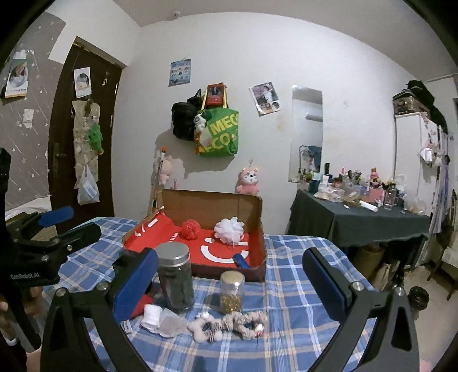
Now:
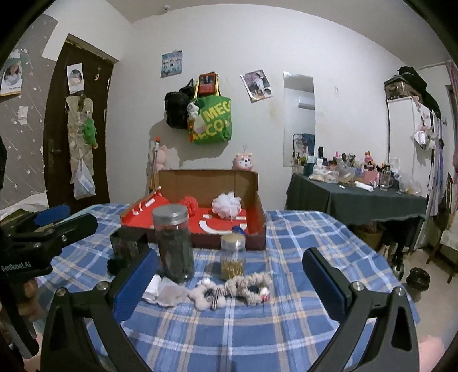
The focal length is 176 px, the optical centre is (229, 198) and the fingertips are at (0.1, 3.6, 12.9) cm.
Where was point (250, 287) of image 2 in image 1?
[246, 324]
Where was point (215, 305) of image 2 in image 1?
[212, 338]
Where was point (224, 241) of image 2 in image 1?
[224, 281]
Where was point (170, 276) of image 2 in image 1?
[171, 307]
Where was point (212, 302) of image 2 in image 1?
[209, 336]
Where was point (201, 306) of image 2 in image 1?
[200, 338]
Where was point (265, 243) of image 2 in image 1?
[264, 275]
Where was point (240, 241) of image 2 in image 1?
[239, 282]
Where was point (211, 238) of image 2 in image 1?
[212, 269]
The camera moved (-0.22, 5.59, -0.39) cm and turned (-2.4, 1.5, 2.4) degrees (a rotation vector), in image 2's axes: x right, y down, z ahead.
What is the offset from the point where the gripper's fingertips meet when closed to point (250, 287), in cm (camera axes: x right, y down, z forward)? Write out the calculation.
Match in image 1: (246, 324)
Lens distortion: too large to triangulate
Depth by eye ≈ 27.0 cm
Right of the camera ≈ 3.6 cm
Down from the camera ≈ 15.2 cm
Offset = (right, down, depth) - fingertips = (3.6, 15.2, 27.0) - (0.1, 3.6, 12.9) = (3.5, 11.6, 14.1) cm
Between the fingers? no
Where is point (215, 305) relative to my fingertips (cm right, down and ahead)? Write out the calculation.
Match in image 1: (212, 338)
Lens distortion: too large to triangulate
Depth by eye ≈ 21.6 cm
Right of the camera ≈ -2.1 cm
Down from the camera ≈ 15.2 cm
Offset = (right, down, depth) - fingertips = (-2.1, 15.2, 21.6) - (0.1, 3.6, 12.9) = (-2.2, 11.6, 8.7) cm
Between the fingers? no
